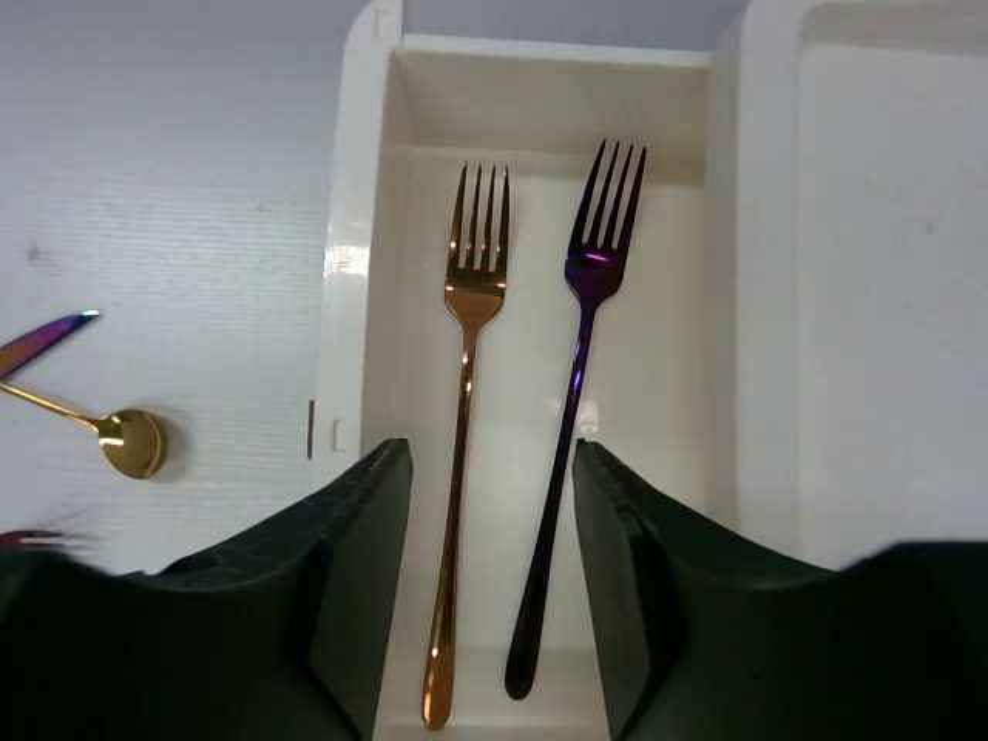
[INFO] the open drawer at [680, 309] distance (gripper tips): 0.124 meters.
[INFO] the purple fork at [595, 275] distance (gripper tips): 0.113 meters.
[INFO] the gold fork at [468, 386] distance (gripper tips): 0.087 meters.
